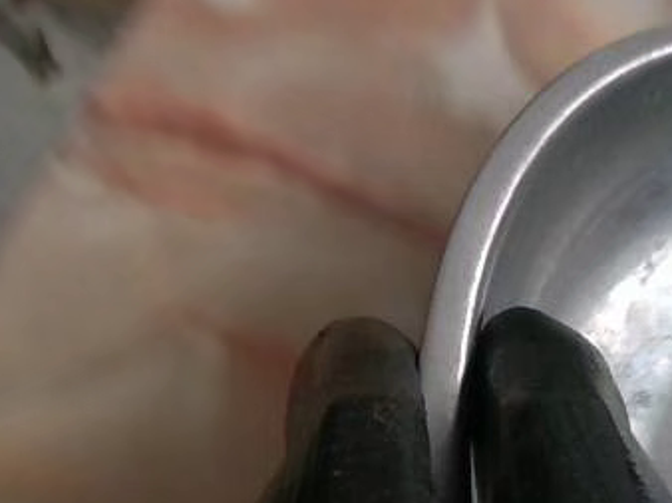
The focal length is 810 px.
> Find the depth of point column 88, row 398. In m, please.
0.128
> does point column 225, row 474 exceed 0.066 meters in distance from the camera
yes
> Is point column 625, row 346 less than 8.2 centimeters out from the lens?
no
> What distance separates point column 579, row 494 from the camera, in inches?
2.4
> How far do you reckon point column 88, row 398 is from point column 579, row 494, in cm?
8.9
